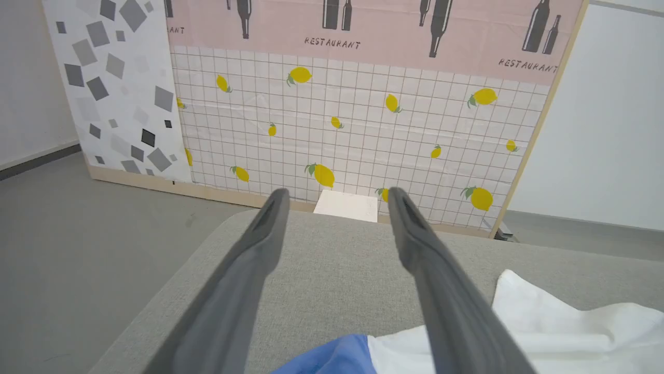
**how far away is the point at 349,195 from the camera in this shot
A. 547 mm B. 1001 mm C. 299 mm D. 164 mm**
B

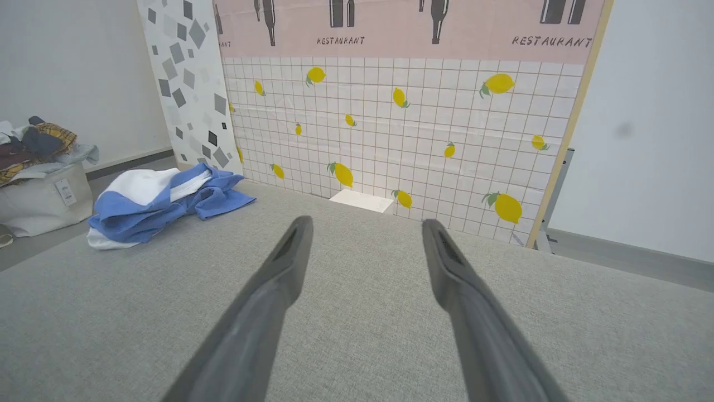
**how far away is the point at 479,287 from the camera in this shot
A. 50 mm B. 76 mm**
B

